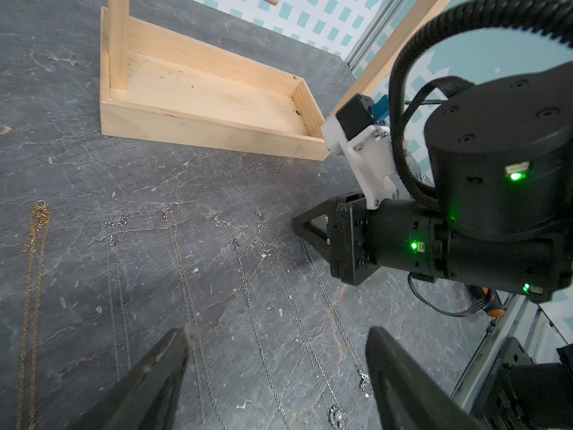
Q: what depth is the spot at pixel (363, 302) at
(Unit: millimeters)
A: 298 millimeters, roughly.
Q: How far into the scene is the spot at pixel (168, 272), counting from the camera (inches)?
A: Somewhere near 7.8 inches.
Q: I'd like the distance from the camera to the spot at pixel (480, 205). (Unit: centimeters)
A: I'd say 12.5 centimeters.
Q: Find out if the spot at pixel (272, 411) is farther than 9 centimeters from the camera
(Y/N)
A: Y
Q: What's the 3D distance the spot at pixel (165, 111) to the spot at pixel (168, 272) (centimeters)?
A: About 14.7 centimeters apart.
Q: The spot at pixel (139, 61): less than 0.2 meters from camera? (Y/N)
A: N
